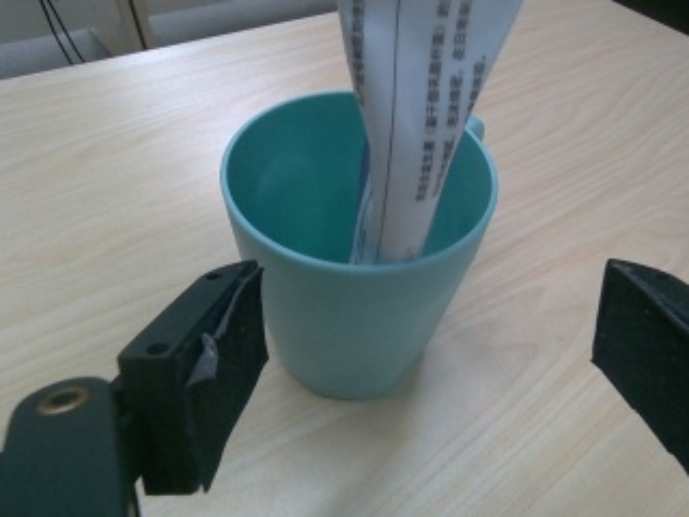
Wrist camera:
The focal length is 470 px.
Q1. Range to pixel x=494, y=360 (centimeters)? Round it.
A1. It's about 22 cm away.

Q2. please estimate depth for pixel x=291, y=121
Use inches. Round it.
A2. Close to 7 in.

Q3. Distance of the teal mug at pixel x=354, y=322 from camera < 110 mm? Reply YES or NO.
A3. NO

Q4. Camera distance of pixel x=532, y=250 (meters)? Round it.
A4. 0.26 m from the camera.

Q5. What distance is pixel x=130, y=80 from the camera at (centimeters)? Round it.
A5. I'd say 36 cm.

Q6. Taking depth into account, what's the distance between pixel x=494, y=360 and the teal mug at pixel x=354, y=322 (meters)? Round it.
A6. Approximately 0.10 m.

